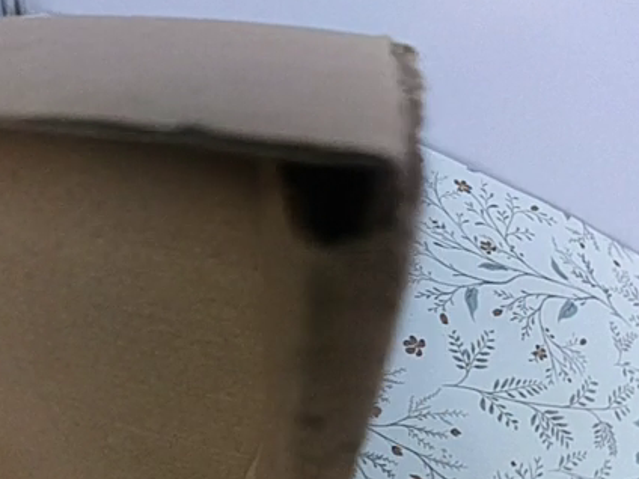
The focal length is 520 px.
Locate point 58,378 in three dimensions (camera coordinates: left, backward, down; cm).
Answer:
(7.5, -13.1, 4.0)

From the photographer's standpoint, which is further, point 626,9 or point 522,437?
point 626,9

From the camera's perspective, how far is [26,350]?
5.05 inches

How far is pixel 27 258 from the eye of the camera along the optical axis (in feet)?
0.371

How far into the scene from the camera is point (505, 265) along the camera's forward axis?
1.400 ft

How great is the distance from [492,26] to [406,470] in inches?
14.29

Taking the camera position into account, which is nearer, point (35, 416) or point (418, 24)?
point (35, 416)

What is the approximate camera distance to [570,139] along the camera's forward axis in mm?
445

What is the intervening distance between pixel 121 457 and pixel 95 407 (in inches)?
0.87

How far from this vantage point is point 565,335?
389 millimetres

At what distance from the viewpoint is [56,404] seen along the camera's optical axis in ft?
0.450

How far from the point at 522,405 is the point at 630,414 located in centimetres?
10.9

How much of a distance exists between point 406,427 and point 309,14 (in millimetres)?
381

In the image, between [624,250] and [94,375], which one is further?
[624,250]

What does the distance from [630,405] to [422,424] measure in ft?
0.633

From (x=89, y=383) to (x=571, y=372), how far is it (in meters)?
0.360

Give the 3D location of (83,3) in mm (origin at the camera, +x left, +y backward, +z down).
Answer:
(295, -562, -306)

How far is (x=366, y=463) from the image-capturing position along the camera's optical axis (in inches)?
11.54

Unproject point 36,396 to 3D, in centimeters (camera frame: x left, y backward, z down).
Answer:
(8.7, -13.7, 4.8)

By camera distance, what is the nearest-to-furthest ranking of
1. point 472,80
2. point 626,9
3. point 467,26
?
point 626,9
point 467,26
point 472,80

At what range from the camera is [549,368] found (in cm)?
36.4

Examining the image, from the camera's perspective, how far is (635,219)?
0.464 m

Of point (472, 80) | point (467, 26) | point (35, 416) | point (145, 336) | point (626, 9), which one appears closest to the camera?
point (145, 336)
